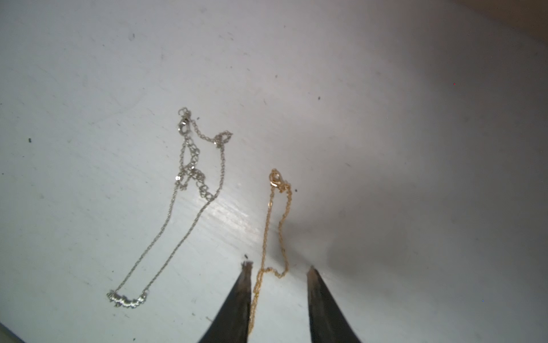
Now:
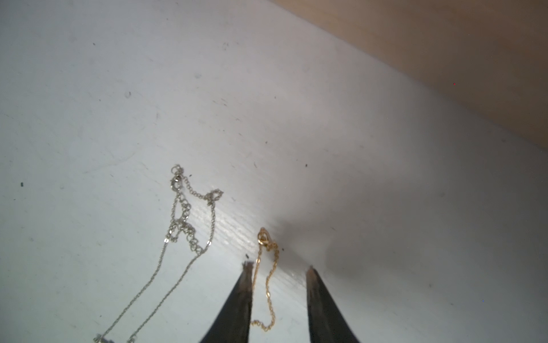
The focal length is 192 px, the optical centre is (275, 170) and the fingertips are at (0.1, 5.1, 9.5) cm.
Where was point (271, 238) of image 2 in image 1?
[283, 179]
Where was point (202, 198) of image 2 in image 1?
[210, 141]
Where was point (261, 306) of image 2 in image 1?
[274, 253]
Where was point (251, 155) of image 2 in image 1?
[260, 92]
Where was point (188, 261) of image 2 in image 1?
[198, 208]
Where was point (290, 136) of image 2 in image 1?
[302, 68]
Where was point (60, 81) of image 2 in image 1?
[62, 28]
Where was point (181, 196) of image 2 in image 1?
[189, 141]
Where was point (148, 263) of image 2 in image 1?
[158, 214]
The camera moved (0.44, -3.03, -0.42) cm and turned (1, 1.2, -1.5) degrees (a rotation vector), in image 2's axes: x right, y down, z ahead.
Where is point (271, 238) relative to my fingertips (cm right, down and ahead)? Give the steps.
Same point in image 1: (283, 179)
Lens distortion: small
Without the rotation = (283, 179) rotated by (-1, -1.2, 1.5) degrees = (279, 183)
Shift in y = 183 - 238 = -55 px
Pixels from centre = 183 - 170 = 13 px
Depth = (focal length * move down - pixels from centre * move ahead) / shift = (192 * (-3.03) - 13 * (-0.42)) / (-55) = (-581.76 - (-5.46)) / (-55) = -576.3 / (-55) = 10.5 cm
Right of the camera ~ -0.2 cm
Down from the camera ~ 3.5 cm
Offset = (right, down, depth) - fingertips = (-0.2, 3.5, 10.5) - (0.1, 5.1, 9.5) = (-0.3, -1.6, 1.0) cm
Would the fingertips close on that exact spot? no
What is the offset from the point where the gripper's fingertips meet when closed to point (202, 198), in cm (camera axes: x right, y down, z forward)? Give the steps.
Same point in image 1: (210, 141)
Lens distortion: small
Without the rotation = (210, 141) rotated by (-1, -1.2, 1.5) degrees = (206, 142)
Shift in y = 142 - 198 = -56 px
Pixels from centre = 142 - 170 = -28 px
Depth = (focal length * move down - pixels from centre * move ahead) / shift = (192 * (-3.03) - (-28) * (-0.42)) / (-56) = (-581.76 - 11.76) / (-56) = -593.52 / (-56) = 10.6 cm
Right of the camera = (x - centre x) * depth / focal length = (202 - 275) * 10.6 / 192 = -4.0 cm
Down from the camera = (y - centre y) * depth / focal length = (198 - 170) * 10.6 / 192 = 1.5 cm
Offset = (right, down, depth) - fingertips = (-4.0, 1.5, 10.6) - (0.1, 5.1, 9.5) = (-4.1, -3.6, 1.1) cm
Would the fingertips close on that exact spot? no
